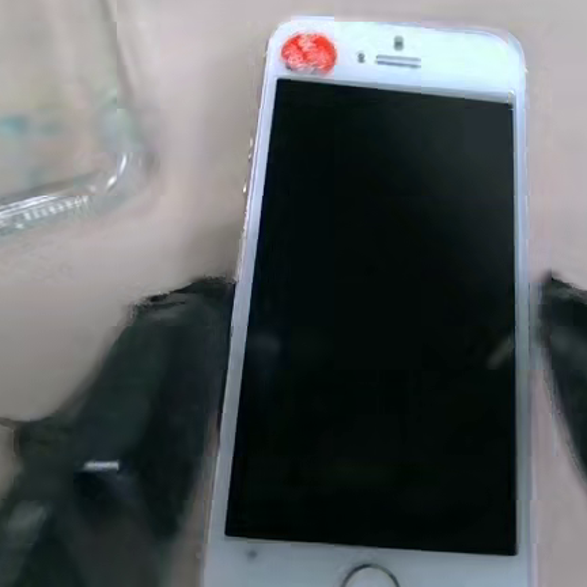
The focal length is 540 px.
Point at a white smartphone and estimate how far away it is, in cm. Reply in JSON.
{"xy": [375, 458], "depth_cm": 8.9}
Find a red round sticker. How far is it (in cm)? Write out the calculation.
Position in the image: (309, 53)
Endpoints: (281, 51), (336, 54)
Size in pixels = √((336 - 281)² + (54 - 51)²) = 55 px
Physical size ≈ 1.1 cm
Distance = focal length × physical size / size in pixels = 540 × 1.1 / 55 = 10.8 cm
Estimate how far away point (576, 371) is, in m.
0.086
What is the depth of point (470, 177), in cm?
10.5
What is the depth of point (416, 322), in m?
0.096
